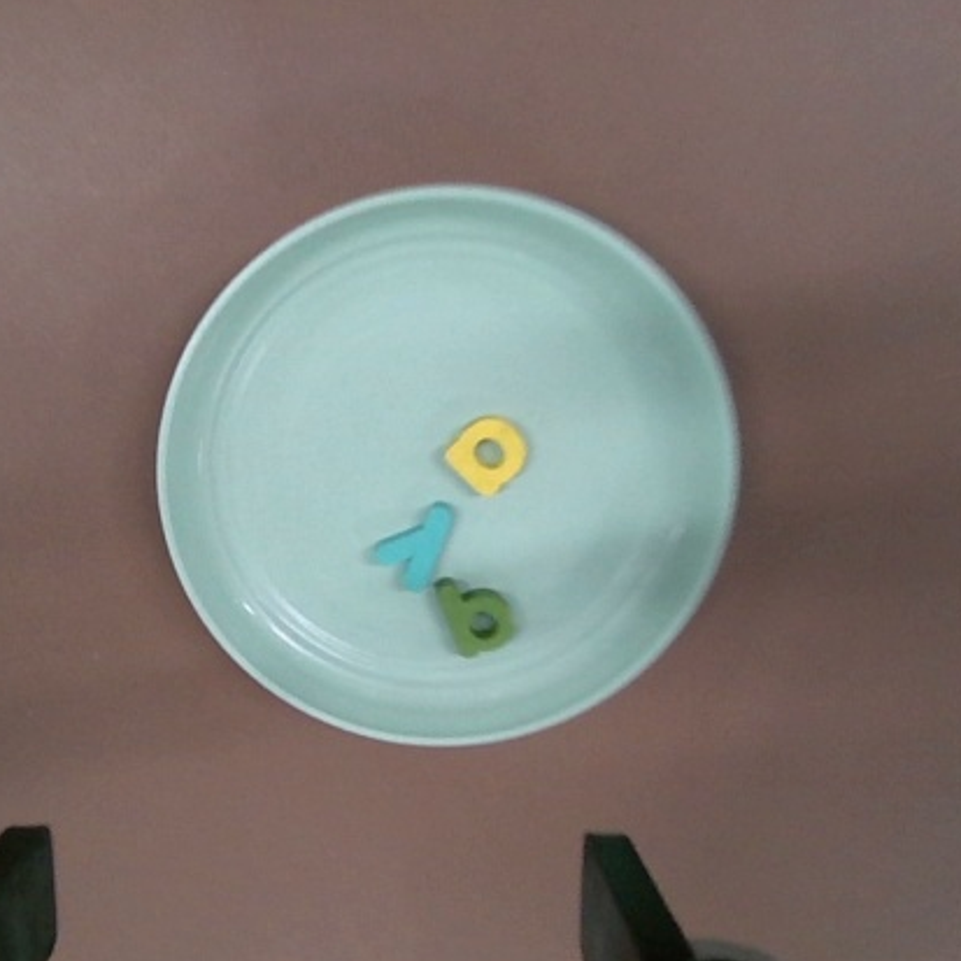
[request] How far must the arm move sideways so the gripper is aligned with the blue plate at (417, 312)?
[reply] 2.3 cm to the right, roughly.
[request] camera to the blue plate distance pls
[reply] 30.9 cm, roughly.
[request] Which way, up or down in the wrist camera picture, should the jaws move so they point straight at the blue plate?
[reply] In the picture, up.
